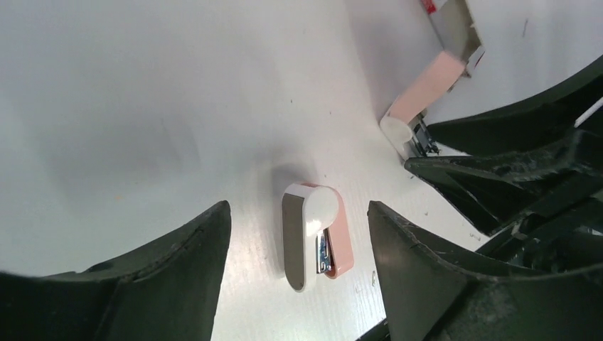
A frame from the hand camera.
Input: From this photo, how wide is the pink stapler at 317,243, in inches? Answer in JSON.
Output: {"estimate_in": 1.6}
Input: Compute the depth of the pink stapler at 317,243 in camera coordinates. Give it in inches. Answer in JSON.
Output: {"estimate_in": 7.2}
